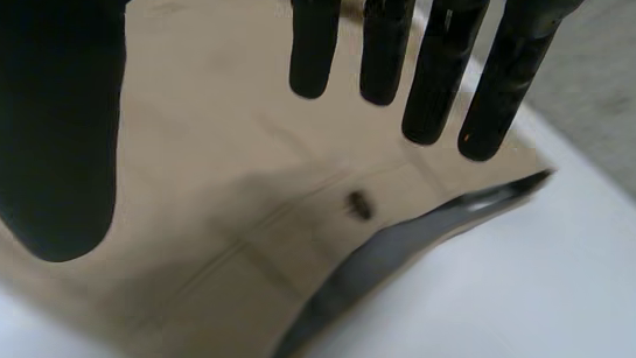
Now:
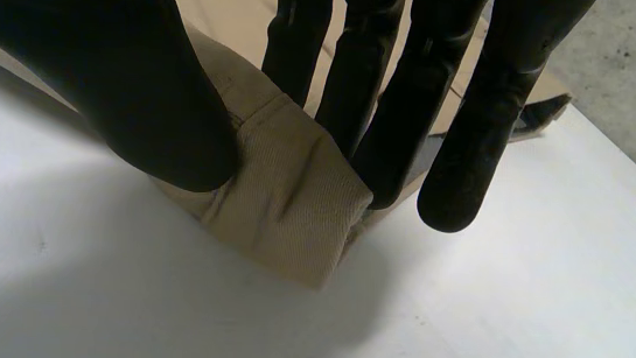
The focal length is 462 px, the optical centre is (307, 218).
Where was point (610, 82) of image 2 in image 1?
[607, 125]
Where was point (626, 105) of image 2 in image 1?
[623, 148]
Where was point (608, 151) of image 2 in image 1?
[606, 195]
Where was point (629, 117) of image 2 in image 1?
[627, 159]
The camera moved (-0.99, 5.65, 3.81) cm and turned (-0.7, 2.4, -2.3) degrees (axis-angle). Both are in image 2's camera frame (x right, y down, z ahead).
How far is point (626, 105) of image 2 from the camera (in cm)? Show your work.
In image 1: (623, 148)
Lens distortion: small
Corrected for the turn = (623, 148) rotated by (0.7, -2.4, 2.3) degrees = (598, 156)
Shift in y = 156 - 105 = 51 px
Pixels from centre = 156 - 218 = -62 px
Depth = (focal length * move down - pixels from centre * move ahead) / shift = (462 * 5.65 - (-62) * 3.81) / 51 = (2610.3 - (-236.22)) / 51 = 2846.52 / 51 = 55.8 cm
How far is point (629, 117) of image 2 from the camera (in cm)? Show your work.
In image 1: (627, 159)
Lens distortion: small
Corrected for the turn = (627, 159) rotated by (0.7, -2.4, 2.3) degrees = (602, 167)
Shift in y = 167 - 117 = 50 px
Pixels from centre = 167 - 218 = -51 px
Depth = (focal length * move down - pixels from centre * move ahead) / shift = (462 * 5.65 - (-51) * 3.81) / 50 = (2610.3 - (-194.31)) / 50 = 2804.61 / 50 = 56.1 cm
